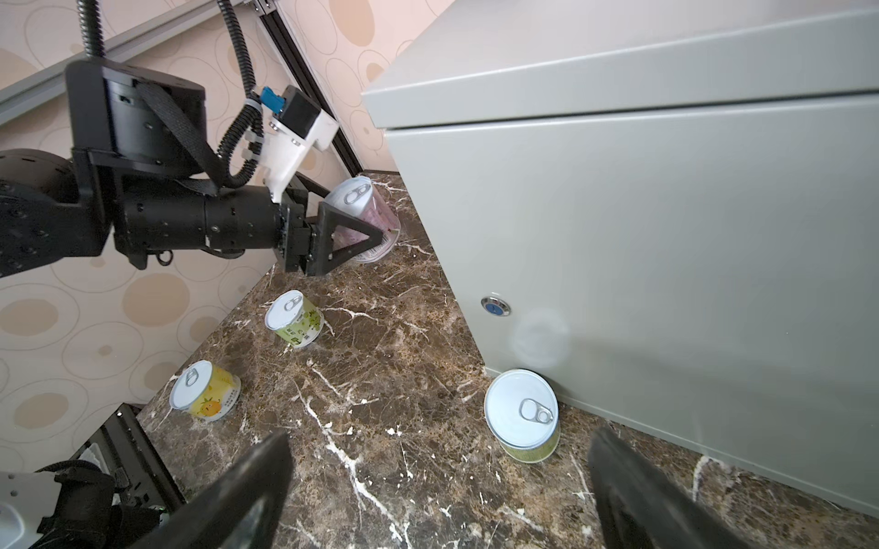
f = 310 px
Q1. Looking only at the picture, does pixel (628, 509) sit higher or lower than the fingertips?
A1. Lower

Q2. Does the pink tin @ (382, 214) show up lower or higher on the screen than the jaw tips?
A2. Higher

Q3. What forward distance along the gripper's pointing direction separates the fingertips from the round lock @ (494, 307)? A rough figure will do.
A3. Approximately 16 centimeters

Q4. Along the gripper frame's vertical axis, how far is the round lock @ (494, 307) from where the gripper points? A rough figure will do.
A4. Down: 6 centimeters

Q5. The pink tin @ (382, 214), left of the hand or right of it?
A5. Left

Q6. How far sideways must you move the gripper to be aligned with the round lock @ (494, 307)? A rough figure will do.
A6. Right: 5 centimeters

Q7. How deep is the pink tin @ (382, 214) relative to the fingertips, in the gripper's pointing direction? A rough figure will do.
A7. Approximately 27 centimeters

